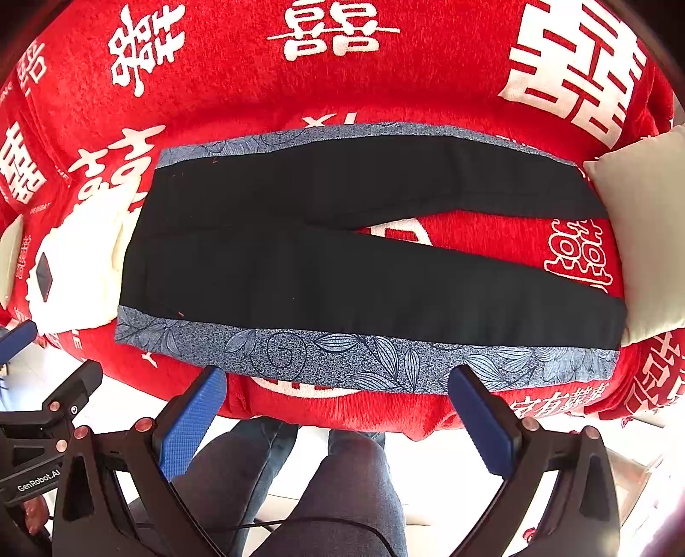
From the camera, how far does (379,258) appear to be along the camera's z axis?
0.288 metres

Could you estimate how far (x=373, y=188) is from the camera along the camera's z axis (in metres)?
0.324

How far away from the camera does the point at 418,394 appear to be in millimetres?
295

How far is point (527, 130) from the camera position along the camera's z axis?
0.329m

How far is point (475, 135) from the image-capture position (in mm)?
329

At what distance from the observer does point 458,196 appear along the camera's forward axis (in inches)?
12.15

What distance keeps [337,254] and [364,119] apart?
0.260 meters

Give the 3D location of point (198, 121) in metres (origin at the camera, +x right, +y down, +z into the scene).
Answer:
(-0.273, -0.334, 0.385)

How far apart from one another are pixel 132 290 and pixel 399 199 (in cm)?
40.6

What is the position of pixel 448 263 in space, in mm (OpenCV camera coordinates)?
(127, -33, 283)

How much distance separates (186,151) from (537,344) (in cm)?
62.3

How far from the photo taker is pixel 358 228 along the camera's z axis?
316 mm

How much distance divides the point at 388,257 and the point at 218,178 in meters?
0.284

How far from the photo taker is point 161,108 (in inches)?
12.94
